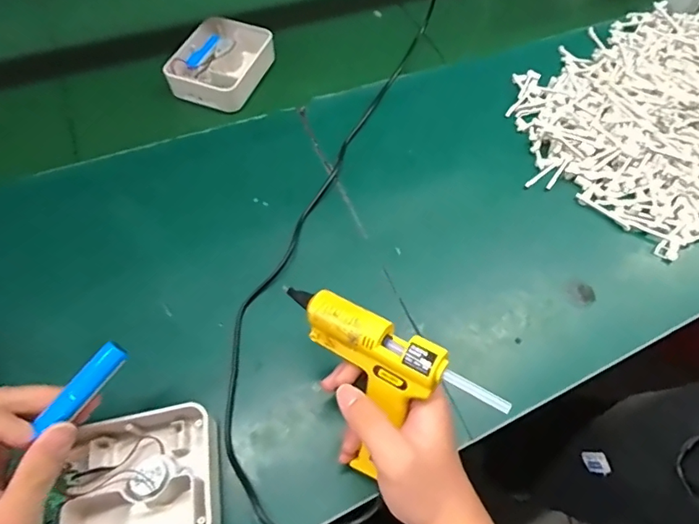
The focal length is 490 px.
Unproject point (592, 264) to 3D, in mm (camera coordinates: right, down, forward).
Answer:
(272, 2, 525)

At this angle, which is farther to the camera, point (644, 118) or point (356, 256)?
point (644, 118)

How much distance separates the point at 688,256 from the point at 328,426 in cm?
43.9

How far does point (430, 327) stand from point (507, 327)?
3.13 inches

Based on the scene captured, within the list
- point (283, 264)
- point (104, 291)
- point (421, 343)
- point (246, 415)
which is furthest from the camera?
point (104, 291)

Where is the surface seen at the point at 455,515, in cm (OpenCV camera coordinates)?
(7.6, 17.7, 35.7)

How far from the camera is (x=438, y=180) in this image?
574mm

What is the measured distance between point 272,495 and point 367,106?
1.458 ft

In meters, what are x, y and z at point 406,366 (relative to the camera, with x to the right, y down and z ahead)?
(0.042, 0.074, 0.354)

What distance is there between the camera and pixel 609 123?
0.58m

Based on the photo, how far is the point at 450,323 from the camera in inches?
19.66

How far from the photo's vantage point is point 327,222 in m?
0.54

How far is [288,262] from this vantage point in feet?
1.67

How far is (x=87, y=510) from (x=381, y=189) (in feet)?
1.29

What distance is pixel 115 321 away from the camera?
2.444 ft

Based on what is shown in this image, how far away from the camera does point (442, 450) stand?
14.14 inches

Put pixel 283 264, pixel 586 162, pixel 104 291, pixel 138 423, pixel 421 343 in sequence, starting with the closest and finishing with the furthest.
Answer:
pixel 421 343 < pixel 138 423 < pixel 283 264 < pixel 586 162 < pixel 104 291

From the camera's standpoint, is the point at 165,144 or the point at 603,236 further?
the point at 165,144

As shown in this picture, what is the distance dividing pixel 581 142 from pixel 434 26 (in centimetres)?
49.7

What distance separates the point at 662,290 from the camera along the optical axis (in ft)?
1.67

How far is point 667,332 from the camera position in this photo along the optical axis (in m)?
0.49

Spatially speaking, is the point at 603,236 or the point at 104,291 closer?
the point at 603,236

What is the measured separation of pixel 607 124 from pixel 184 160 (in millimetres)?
548
